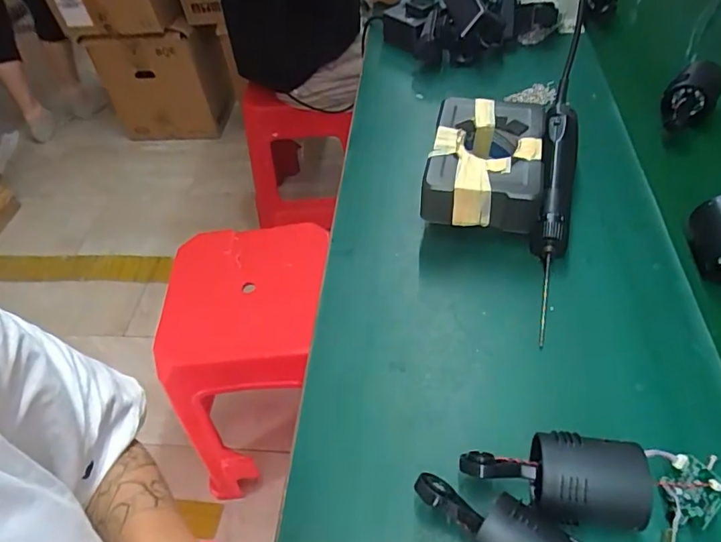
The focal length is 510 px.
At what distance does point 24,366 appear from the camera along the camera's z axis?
26.7 cm

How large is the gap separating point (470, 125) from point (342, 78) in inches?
28.77

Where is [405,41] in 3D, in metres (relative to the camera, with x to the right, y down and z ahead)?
(0.074, -0.378, 0.846)

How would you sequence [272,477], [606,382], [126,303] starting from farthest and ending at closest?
[126,303] → [272,477] → [606,382]

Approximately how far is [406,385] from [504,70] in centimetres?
58.9

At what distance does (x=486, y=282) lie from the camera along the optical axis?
49.3cm

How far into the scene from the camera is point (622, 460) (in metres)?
0.336

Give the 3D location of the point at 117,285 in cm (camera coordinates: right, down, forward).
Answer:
(-73.9, 4.4, 155.7)

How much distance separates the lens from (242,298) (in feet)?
2.869

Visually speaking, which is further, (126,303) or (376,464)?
(126,303)

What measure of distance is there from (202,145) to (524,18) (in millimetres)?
1596

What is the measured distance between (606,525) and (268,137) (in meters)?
1.231

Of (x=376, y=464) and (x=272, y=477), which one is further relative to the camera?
(x=272, y=477)

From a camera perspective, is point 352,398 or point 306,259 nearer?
point 352,398

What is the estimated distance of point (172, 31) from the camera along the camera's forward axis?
1.868 metres

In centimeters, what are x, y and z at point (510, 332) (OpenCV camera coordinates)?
(13.4, 5.5, 45.6)

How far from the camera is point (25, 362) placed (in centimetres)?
26.7

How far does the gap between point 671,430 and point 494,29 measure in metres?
0.655

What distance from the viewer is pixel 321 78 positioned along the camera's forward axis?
3.990 ft

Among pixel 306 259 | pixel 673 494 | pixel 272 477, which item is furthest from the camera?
pixel 272 477

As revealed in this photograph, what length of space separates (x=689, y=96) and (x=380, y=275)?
474mm

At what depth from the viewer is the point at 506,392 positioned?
1.420 ft

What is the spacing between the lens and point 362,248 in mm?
543
